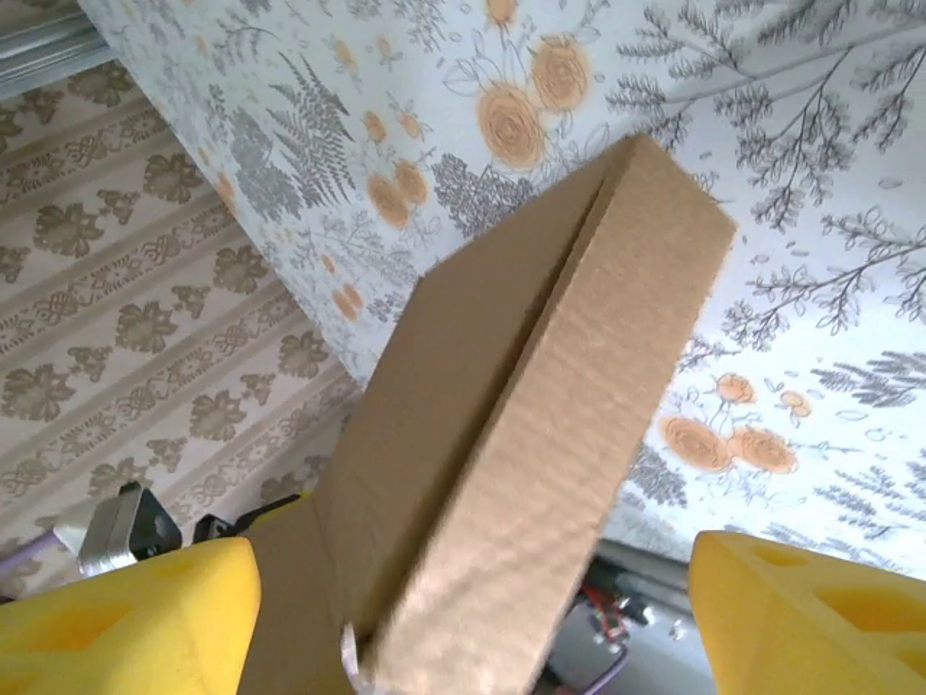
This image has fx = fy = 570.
The cardboard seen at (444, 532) lies ahead of the gripper tips, along the gripper axis, by 2.3 centimeters.
Lining my fingers up with the cardboard takes a sideways move of 0.6 centimeters to the left.
